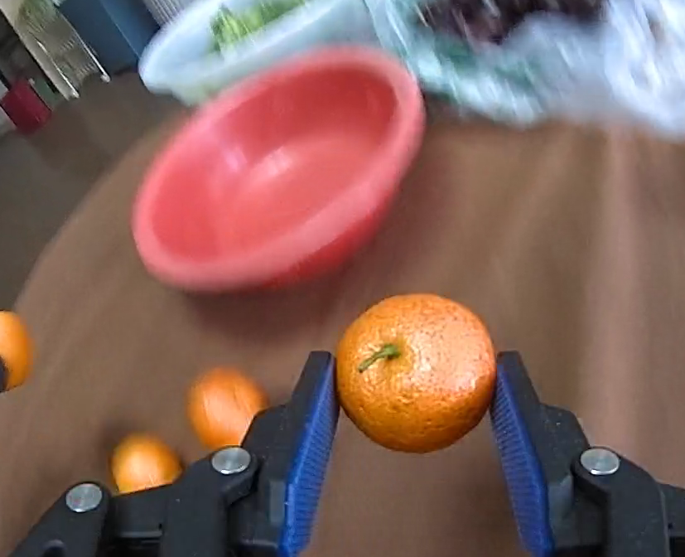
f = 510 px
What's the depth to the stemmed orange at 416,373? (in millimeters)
around 108mm
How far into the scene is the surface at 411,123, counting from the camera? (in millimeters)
around 259mm
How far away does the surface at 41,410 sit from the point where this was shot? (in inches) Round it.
around 14in
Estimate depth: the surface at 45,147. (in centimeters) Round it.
around 230cm
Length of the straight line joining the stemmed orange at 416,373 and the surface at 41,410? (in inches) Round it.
around 14in
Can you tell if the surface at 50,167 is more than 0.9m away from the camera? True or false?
true
